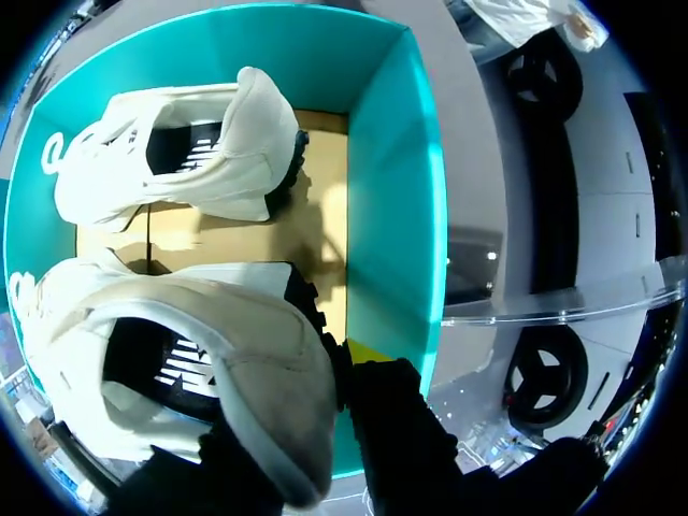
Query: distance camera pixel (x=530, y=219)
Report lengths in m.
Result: roughly 0.322 meters
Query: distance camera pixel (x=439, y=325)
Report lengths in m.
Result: roughly 0.099 meters
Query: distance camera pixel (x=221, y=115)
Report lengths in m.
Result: roughly 0.135 meters
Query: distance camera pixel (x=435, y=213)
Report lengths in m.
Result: roughly 0.096 meters
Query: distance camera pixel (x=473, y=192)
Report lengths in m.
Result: roughly 0.272 meters
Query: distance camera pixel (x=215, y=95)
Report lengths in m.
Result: roughly 0.105 meters
